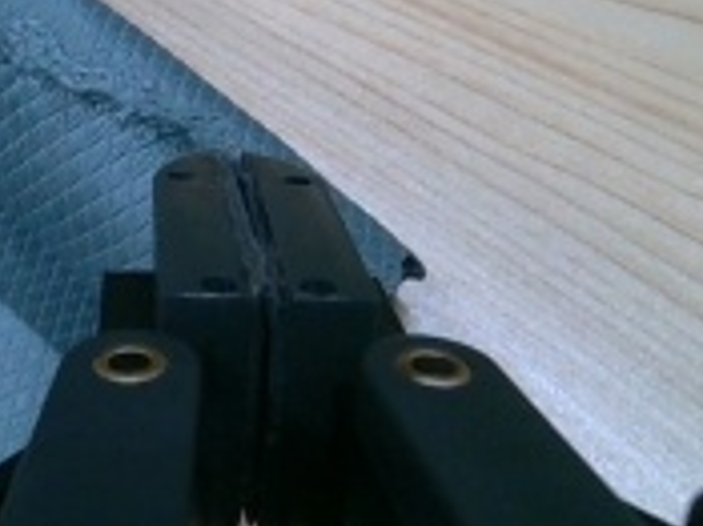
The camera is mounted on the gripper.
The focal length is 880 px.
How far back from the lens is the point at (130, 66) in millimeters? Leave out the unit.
120
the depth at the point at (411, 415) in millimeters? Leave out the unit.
70
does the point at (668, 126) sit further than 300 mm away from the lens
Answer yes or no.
no
